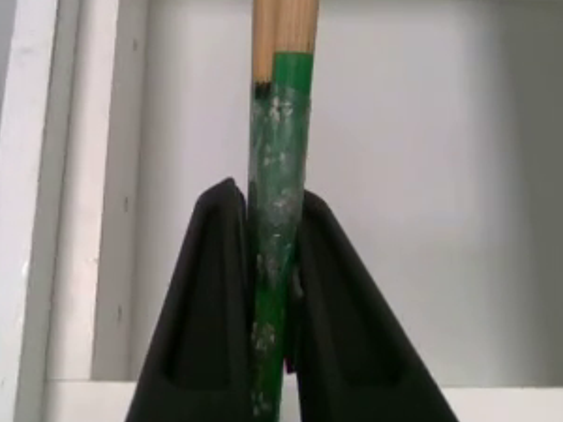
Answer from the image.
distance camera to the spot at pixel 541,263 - 414 millimeters
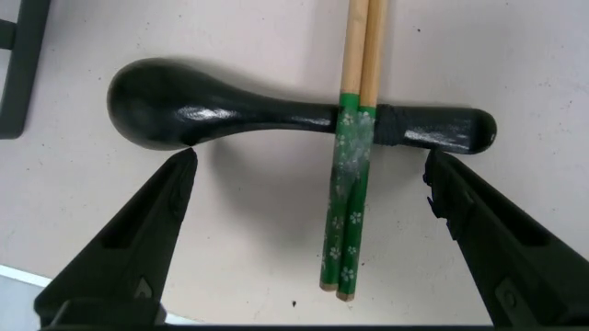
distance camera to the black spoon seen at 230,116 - 118 millimeters
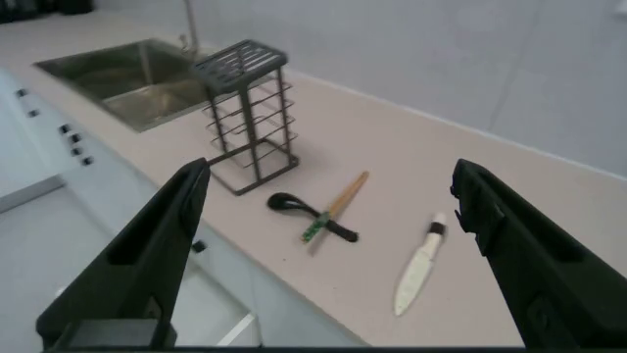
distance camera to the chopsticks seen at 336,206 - 527 millimeters
